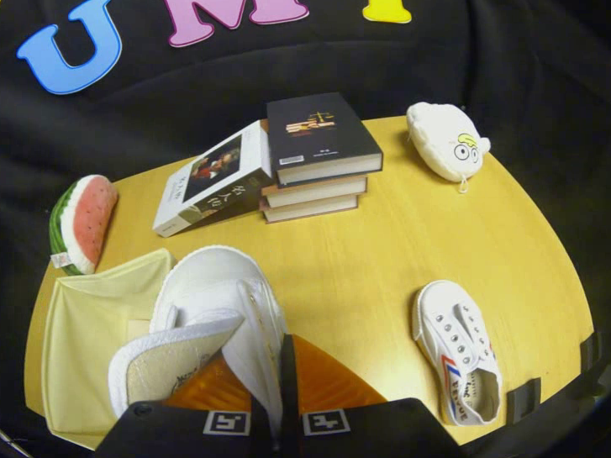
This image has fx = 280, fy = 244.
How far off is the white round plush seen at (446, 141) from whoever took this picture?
roughly 43.3 centimeters
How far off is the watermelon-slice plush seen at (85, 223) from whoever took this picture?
roughly 43.6 centimeters
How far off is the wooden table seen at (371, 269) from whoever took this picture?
roughly 39.7 centimeters
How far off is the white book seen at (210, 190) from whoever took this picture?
roughly 42.5 centimeters
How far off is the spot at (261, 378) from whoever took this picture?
roughly 9.2 centimeters
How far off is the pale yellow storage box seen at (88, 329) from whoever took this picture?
roughly 27.4 centimeters
